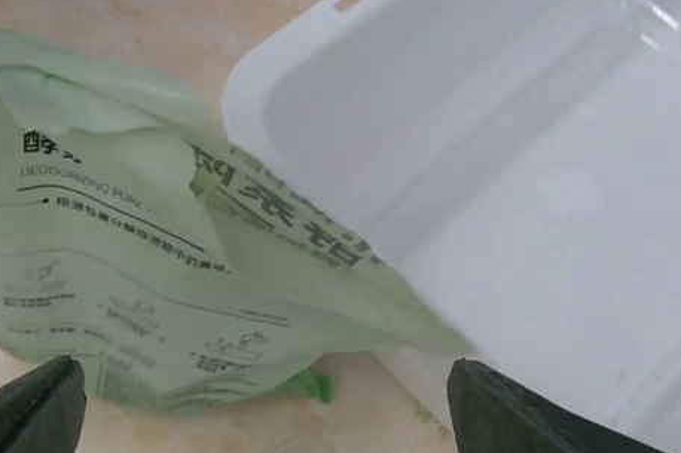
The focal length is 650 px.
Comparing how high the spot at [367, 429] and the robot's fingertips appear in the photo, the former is lower.
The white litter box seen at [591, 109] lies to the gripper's right.
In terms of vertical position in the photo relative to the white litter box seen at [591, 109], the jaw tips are further down.
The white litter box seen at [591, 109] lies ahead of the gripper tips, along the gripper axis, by 32 centimetres.
